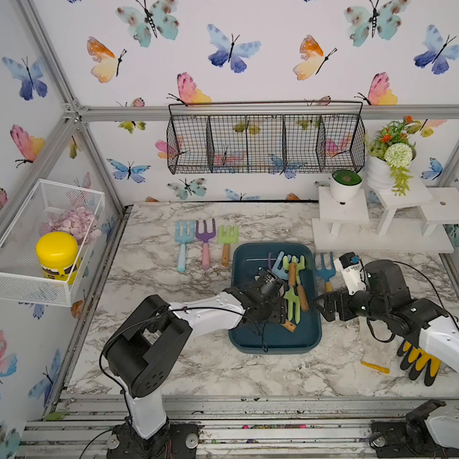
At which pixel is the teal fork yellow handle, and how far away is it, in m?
(325, 272), 1.059 m
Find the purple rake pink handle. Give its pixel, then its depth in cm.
(205, 249), 110.2 cm
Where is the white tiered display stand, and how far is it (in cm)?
(406, 231), 113.2 cm
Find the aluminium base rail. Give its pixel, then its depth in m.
(297, 431), 0.779 m
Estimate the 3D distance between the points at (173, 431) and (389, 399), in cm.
54.1
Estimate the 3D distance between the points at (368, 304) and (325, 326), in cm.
27.3
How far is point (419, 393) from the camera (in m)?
0.824
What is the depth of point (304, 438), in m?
0.765
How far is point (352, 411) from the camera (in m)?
0.821
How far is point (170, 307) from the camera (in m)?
0.521
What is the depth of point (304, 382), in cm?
84.4
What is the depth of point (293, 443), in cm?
76.2
